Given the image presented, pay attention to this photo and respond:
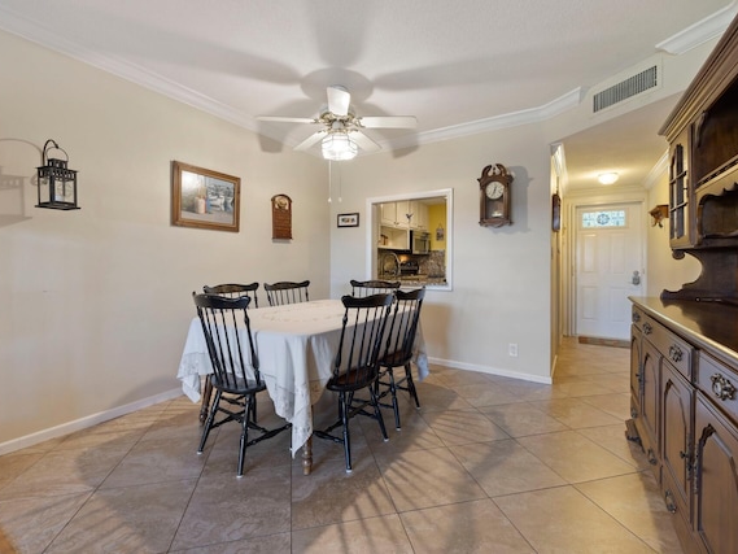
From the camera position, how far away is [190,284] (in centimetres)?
315

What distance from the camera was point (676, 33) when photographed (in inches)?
85.9

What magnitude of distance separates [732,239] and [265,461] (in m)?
2.83

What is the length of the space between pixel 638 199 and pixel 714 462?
16.5 ft

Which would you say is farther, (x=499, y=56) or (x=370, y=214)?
(x=370, y=214)

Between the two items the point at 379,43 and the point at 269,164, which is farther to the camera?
the point at 269,164

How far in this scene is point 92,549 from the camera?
1.45 meters

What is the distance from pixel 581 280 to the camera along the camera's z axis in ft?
18.2

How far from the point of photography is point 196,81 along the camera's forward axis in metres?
2.90

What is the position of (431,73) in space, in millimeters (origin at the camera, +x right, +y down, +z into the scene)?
(471, -1530, 2713)

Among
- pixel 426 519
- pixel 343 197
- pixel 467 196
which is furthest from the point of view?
pixel 343 197

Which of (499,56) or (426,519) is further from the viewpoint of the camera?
(499,56)

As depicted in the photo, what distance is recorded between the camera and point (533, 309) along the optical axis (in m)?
3.47

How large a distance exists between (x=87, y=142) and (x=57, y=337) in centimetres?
133

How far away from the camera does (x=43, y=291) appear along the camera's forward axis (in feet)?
7.63

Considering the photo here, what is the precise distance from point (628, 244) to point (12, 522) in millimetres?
6598

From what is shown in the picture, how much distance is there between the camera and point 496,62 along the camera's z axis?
2577mm

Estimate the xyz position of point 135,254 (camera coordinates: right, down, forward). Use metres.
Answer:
(-1.77, -0.17, 2.79)

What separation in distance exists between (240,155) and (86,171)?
136cm

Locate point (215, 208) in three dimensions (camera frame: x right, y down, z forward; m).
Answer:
(-1.40, -0.63, 3.35)

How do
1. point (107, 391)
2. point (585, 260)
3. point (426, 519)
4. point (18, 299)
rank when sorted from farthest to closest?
point (585, 260) > point (107, 391) > point (18, 299) > point (426, 519)

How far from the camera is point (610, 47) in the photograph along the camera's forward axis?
2356 millimetres

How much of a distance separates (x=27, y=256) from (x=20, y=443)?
1139 millimetres
